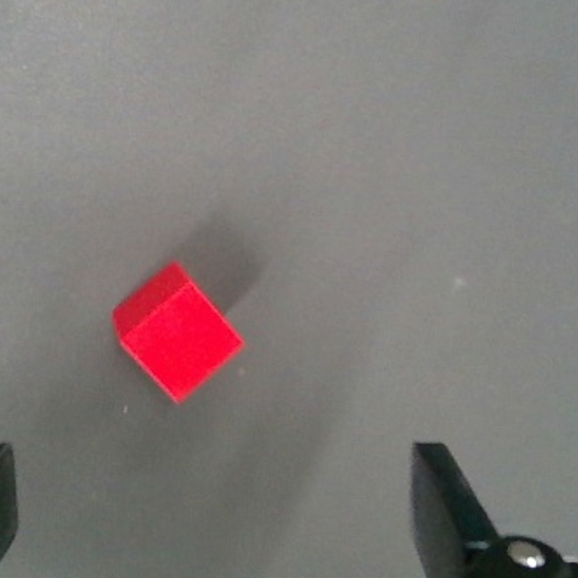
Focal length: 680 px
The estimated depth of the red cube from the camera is 249mm.
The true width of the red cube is 34mm.
